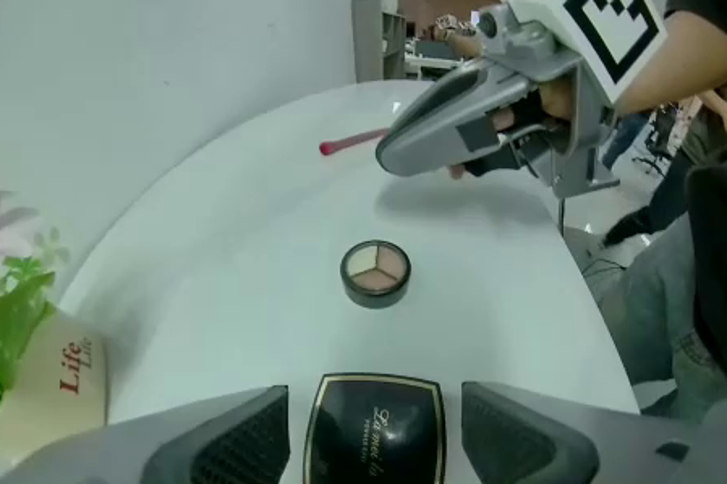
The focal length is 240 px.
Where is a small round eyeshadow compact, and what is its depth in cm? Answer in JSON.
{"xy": [378, 271], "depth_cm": 16.5}
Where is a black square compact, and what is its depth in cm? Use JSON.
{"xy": [374, 444], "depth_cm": 9.9}
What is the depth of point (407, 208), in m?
0.231
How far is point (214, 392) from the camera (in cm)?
12.9
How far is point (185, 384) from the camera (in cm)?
13.0
